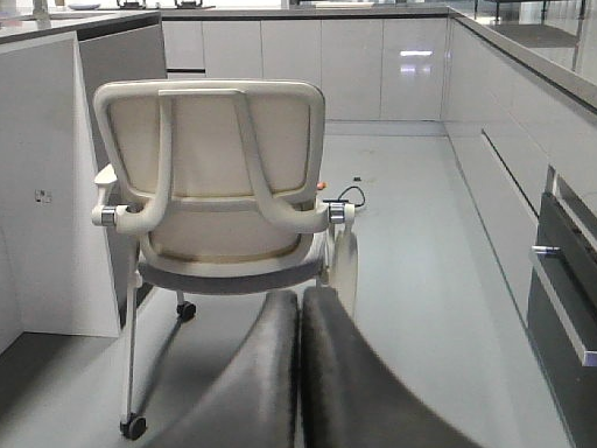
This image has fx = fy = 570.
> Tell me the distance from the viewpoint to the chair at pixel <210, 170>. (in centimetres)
~109.0 centimetres
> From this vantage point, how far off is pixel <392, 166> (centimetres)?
~318.7 centimetres
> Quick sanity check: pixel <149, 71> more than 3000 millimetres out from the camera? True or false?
False
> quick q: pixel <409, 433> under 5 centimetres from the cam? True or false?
False
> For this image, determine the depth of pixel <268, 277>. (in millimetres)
~1236 millimetres
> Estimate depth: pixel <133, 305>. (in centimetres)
~136.6 centimetres
